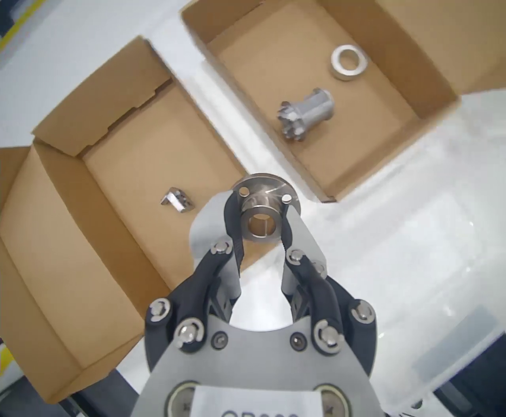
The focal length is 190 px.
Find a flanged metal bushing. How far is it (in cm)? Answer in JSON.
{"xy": [262, 190], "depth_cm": 14.0}
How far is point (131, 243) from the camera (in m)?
0.281
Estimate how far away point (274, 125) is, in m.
0.277
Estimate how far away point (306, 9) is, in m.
0.261
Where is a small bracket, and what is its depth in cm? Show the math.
Location: (176, 200)
Endpoints: (165, 194), (193, 207)
Apparent span = √((193 - 165)² + (207 - 194)²) = 31 px
Real span ≈ 4.3 cm
Depth = focal length · real span / apparent span = 190 · 4.3 / 31 = 26.4 cm
